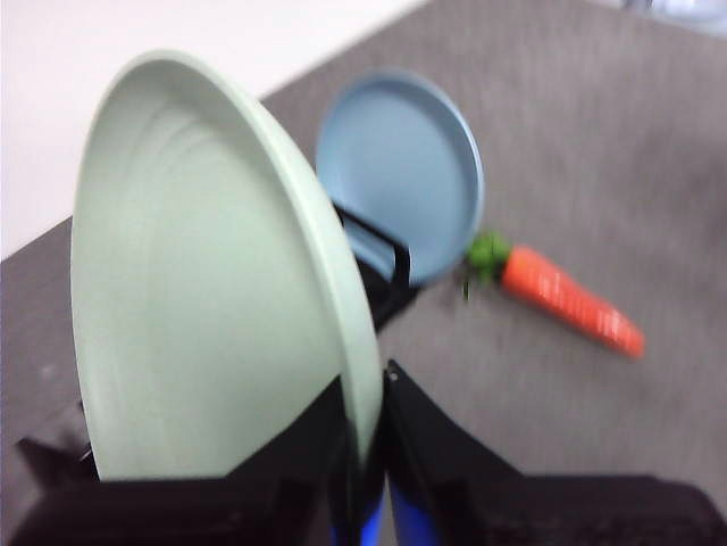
What depth would a depth sensor at the camera report for the surface at (317, 164)?
Answer: About 0.546 m from the camera.
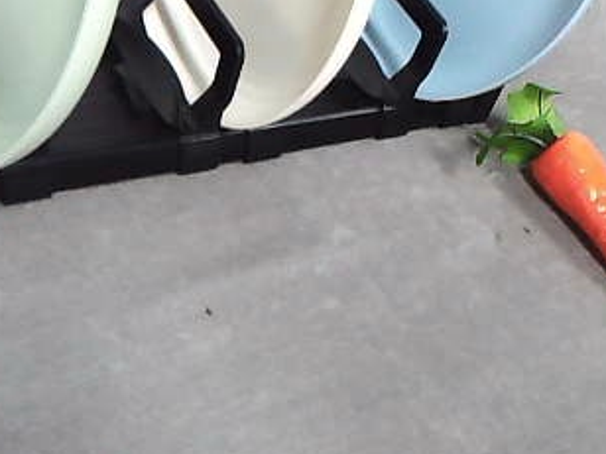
What depth would a depth sensor at the camera report for the surface at (0, 207)?
Answer: About 0.453 m from the camera.
